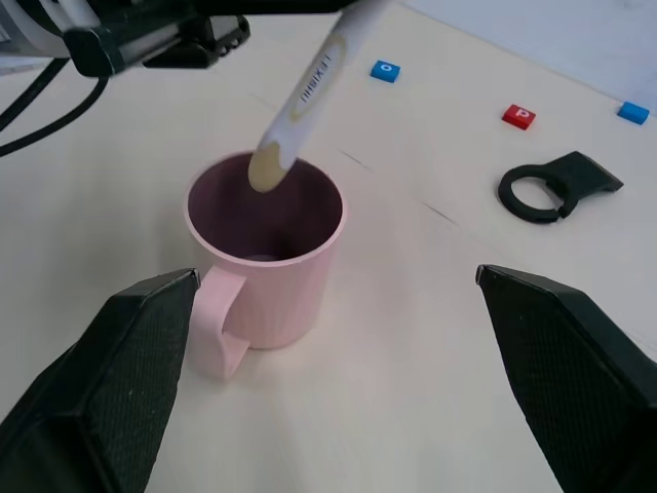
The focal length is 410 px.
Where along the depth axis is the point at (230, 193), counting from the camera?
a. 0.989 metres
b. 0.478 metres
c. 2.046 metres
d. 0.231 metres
d
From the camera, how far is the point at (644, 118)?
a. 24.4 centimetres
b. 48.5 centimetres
b
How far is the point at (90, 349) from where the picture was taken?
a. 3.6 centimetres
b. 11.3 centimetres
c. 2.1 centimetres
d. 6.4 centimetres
d
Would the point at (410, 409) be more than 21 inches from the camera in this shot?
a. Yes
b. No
b
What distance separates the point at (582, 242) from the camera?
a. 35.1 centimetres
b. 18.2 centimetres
a
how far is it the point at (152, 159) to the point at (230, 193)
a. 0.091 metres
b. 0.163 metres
b
